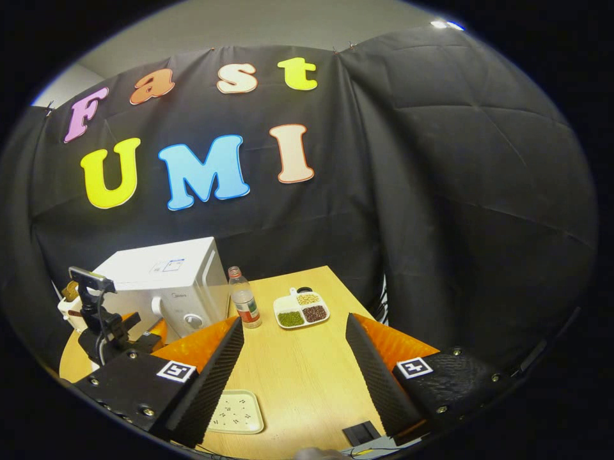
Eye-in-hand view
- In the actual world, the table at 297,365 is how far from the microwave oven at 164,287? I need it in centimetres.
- 35.1 centimetres
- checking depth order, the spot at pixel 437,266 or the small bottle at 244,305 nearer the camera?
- The small bottle at 244,305
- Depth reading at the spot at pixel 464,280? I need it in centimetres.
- 52.3 centimetres
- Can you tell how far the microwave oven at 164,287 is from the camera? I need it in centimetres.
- 33.0 centimetres
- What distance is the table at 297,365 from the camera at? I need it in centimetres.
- 36.5 centimetres
